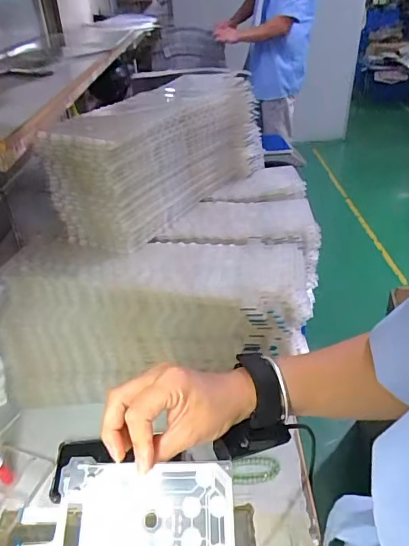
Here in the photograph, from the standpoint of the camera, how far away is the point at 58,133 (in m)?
0.590

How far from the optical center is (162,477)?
311mm

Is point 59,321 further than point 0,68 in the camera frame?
No

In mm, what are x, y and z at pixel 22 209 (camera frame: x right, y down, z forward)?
(-393, -137, 918)

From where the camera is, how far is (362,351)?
1.295ft

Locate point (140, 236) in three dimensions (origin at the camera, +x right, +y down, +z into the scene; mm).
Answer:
(-101, -57, 667)

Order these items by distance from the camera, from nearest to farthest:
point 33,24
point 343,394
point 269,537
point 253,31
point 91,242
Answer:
point 343,394 < point 269,537 < point 91,242 < point 33,24 < point 253,31

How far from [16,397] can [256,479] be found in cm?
35.9

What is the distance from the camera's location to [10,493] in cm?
53.2

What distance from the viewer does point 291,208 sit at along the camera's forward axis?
2.485 ft

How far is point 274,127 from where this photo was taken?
247.6 cm

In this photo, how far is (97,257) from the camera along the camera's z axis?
26.24 inches

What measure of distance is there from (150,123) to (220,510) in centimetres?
52.0

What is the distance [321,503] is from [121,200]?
103.9cm

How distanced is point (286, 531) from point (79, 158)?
0.534 m

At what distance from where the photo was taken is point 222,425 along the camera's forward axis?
13.43 inches

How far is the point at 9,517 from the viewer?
0.513 m

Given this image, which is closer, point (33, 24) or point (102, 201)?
point (102, 201)

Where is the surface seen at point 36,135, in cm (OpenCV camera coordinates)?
(-23.6, -19.3, 59.8)

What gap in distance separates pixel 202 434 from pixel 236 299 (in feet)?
0.815

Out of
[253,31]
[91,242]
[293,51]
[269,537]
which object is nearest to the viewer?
[269,537]

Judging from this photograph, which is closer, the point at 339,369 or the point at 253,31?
the point at 339,369

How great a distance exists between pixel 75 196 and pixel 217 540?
50.3 centimetres
